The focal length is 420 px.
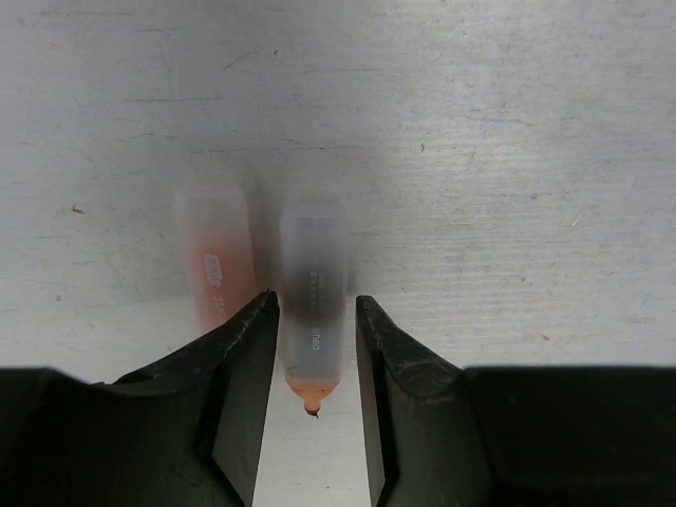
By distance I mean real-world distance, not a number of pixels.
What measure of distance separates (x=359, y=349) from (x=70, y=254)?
0.11 metres

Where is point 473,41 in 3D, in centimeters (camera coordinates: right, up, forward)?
(4.0, 6.1, 11.5)

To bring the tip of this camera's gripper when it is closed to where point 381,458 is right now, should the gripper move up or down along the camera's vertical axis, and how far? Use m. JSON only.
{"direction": "down", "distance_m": 0.023}

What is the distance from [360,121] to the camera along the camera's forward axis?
127 mm

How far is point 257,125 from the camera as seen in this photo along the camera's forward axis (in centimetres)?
12.8

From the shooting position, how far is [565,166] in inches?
5.29

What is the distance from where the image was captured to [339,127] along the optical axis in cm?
12.8

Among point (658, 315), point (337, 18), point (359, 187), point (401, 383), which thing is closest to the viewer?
point (401, 383)

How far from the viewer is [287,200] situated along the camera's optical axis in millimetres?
141

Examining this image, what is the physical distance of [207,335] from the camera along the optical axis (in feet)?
0.34

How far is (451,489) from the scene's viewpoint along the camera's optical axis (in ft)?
0.15

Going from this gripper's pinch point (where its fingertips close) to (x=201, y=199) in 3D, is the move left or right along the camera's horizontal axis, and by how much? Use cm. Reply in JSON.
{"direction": "left", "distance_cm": 3.6}

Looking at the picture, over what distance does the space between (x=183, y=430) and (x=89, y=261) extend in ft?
0.39

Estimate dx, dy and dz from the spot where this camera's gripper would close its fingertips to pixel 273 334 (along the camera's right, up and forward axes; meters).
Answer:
(-0.015, -0.011, 0.001)

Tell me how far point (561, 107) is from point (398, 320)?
9.4 cm

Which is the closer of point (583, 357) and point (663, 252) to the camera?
point (663, 252)

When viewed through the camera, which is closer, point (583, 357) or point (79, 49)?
point (79, 49)

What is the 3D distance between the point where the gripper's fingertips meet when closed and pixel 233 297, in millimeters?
29

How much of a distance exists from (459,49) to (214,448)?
118 millimetres

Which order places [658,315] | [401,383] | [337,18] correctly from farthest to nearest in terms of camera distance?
[658,315] > [337,18] > [401,383]

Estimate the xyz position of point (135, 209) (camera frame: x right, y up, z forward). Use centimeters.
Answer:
(-6.8, 1.7, 14.3)

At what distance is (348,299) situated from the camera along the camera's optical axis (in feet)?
0.54

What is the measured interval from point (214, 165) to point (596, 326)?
0.16m

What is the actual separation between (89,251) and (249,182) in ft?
0.22

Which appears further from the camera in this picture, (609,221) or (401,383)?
(609,221)

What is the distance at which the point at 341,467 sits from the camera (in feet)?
0.74

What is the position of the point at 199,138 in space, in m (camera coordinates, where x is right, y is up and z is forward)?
(-0.041, 0.037, 0.130)
